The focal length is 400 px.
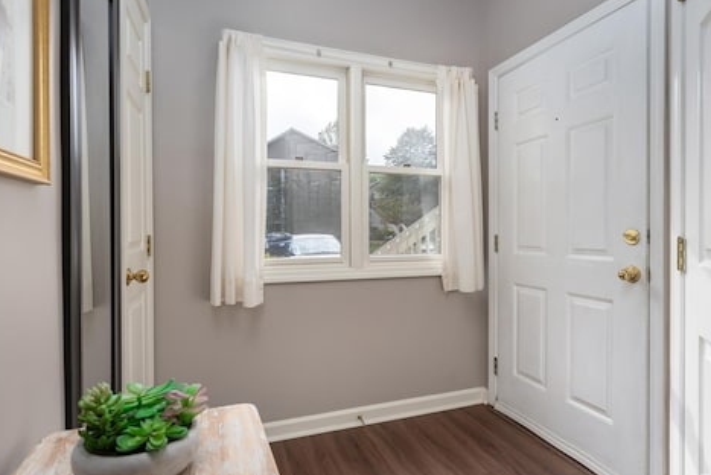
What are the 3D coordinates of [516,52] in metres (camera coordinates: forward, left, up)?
(2.24, -0.92, 1.05)

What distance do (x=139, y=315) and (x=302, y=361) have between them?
841 millimetres

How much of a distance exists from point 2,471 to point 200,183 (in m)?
1.52

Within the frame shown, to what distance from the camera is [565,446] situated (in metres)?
1.92

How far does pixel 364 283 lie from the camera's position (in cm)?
230

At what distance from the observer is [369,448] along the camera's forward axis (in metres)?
2.03

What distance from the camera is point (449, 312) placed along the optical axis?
246cm

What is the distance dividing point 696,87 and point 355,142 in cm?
155

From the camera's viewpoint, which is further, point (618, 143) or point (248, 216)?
point (248, 216)

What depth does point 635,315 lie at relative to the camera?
5.25 ft

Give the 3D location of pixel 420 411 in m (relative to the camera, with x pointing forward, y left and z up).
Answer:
(2.37, -0.39, -1.04)

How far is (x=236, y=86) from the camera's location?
6.50ft

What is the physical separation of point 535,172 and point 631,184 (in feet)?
1.77

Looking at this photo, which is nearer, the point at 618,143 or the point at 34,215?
the point at 34,215

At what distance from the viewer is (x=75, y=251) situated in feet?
2.98

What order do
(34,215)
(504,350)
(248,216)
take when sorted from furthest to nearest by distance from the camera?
1. (504,350)
2. (248,216)
3. (34,215)

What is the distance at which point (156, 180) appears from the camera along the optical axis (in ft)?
6.44

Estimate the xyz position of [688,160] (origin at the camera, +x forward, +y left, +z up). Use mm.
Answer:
(1035, -887, 204)

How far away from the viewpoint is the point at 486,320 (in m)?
2.54

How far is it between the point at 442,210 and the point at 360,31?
3.71 feet

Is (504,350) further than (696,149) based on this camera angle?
Yes

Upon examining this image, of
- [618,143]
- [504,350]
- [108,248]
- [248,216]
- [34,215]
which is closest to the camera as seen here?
[34,215]

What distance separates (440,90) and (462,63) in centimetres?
28
